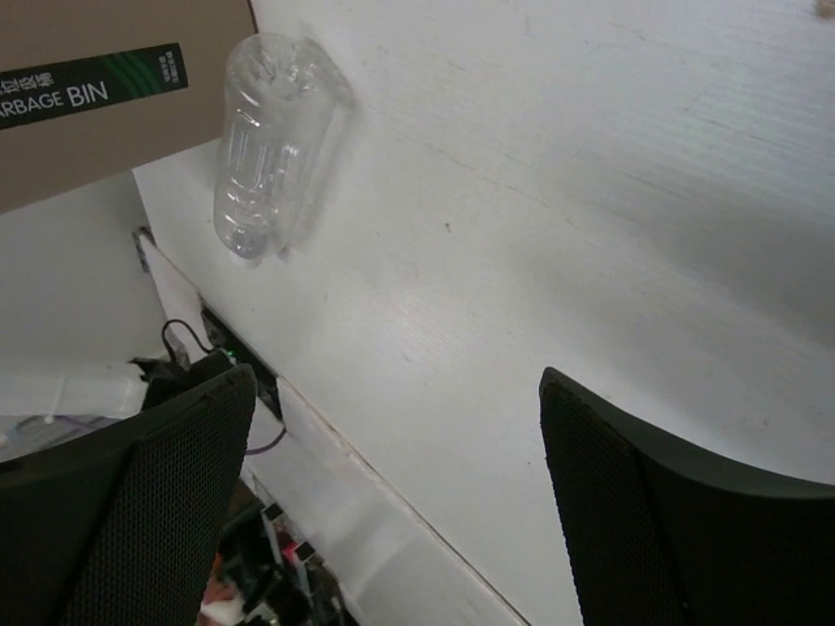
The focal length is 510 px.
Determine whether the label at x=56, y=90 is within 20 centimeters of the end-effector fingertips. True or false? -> False
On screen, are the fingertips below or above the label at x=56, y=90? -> The fingertips appear below the label at x=56, y=90 in the frame.
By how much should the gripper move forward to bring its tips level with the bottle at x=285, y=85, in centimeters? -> 20.8 centimeters along the approach axis.
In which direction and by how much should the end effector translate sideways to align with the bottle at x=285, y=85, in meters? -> I'd say 0.072 meters left.
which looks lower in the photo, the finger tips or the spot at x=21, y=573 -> The spot at x=21, y=573 is lower in the photo.
